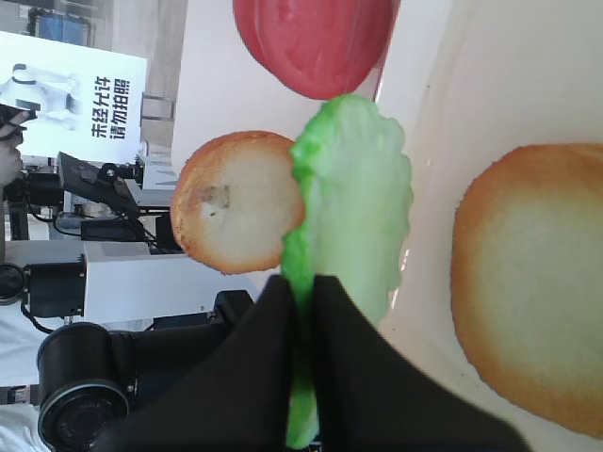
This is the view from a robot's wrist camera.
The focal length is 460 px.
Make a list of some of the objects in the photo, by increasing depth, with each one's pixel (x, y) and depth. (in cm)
round bread bun: [527, 263]; 16.6 cm
white plate: [507, 75]; 18.8 cm
round bread bun: [235, 201]; 27.4 cm
white sign: [87, 103]; 229.7 cm

